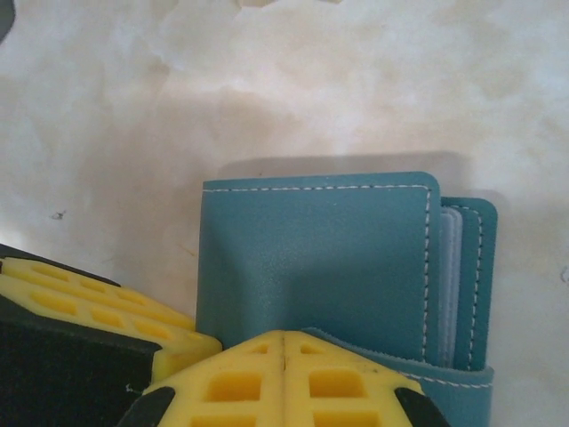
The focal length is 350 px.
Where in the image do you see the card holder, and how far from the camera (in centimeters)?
(311, 258), 9.3 centimeters

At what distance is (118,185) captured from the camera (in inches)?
5.30

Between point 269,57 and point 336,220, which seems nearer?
point 336,220

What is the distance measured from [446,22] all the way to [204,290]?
0.352 ft

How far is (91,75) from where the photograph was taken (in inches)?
5.57

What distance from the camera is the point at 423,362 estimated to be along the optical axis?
8.3cm

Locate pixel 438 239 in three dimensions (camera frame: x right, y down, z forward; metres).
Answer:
(0.037, 0.005, 0.083)

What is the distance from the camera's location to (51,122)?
0.147 m

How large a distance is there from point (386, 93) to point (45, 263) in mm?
115

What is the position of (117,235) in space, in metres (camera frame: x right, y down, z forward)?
(-0.064, 0.007, 0.134)

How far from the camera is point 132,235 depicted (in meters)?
0.132

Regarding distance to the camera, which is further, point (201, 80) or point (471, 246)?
point (201, 80)

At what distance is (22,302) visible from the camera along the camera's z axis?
7.0cm

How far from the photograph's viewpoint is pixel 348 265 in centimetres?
9.0

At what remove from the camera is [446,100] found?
0.099 m

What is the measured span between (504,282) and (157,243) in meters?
0.111

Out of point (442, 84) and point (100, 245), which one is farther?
point (100, 245)

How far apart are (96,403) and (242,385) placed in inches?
1.10
